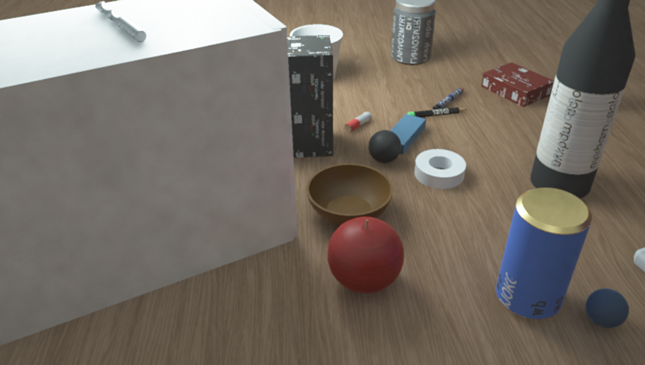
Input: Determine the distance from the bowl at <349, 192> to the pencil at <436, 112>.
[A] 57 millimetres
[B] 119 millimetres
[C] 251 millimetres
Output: [C] 251 millimetres
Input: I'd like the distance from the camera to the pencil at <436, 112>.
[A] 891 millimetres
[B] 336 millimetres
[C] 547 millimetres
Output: [A] 891 millimetres
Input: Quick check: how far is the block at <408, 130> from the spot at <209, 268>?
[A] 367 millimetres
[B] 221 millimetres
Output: [A] 367 millimetres
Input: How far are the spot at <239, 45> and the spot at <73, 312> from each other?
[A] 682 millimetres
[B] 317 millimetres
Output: [B] 317 millimetres
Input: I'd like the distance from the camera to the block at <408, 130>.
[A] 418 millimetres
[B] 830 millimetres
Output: [B] 830 millimetres
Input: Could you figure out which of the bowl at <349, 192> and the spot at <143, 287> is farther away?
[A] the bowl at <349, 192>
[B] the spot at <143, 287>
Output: [A] the bowl at <349, 192>
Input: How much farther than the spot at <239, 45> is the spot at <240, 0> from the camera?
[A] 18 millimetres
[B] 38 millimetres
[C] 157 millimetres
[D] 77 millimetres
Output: [D] 77 millimetres
